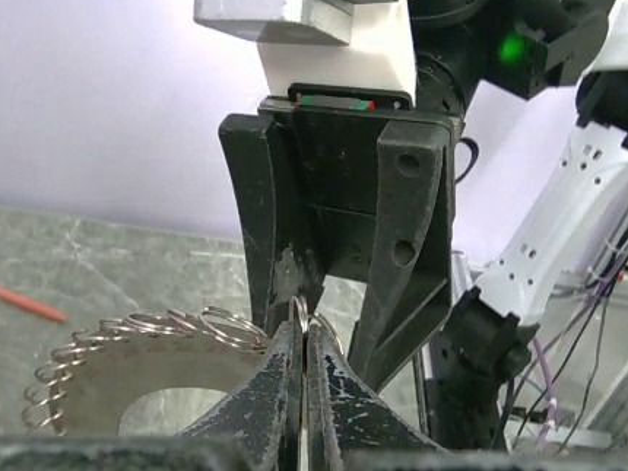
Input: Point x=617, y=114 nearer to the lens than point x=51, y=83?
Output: yes
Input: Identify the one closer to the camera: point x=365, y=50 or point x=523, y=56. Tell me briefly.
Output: That's point x=365, y=50.
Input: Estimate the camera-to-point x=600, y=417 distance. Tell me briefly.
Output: Depth: 1040 mm.
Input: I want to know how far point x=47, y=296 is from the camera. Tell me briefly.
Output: Looks like 706 mm.
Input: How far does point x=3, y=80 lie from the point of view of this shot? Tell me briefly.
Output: Maybe 786 mm.
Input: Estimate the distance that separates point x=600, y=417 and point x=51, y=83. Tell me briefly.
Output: 1075 mm
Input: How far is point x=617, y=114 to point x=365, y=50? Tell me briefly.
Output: Around 375 mm, point to point.
